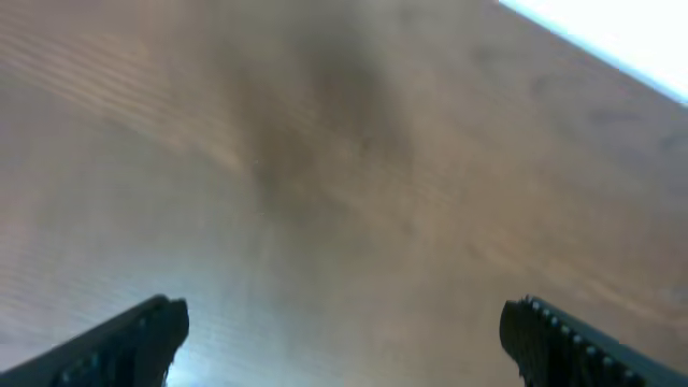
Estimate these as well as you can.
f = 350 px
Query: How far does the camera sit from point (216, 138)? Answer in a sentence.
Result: Point (216, 138) sits 338 millimeters from the camera.
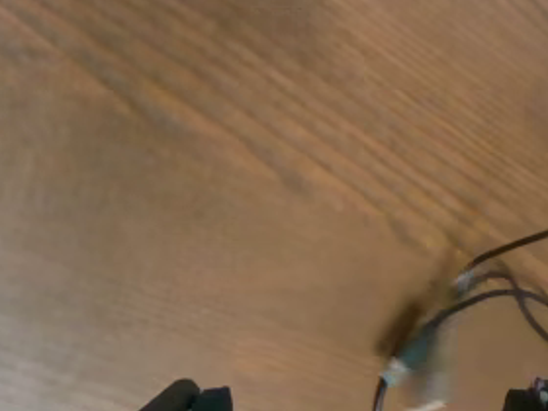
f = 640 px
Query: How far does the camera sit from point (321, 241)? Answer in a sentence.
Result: Point (321, 241) sits 389 millimeters from the camera.
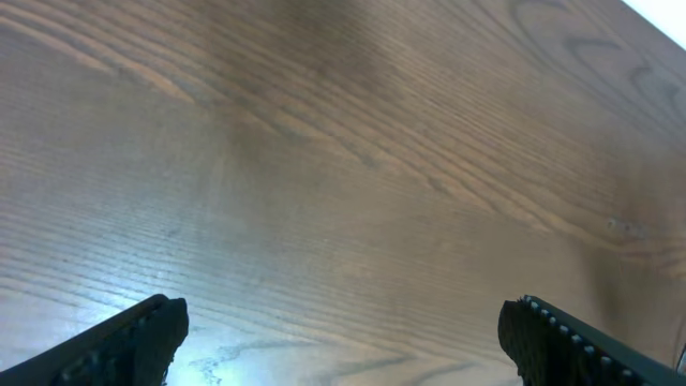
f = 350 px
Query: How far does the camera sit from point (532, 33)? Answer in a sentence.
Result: Point (532, 33) sits 428 millimeters from the camera.
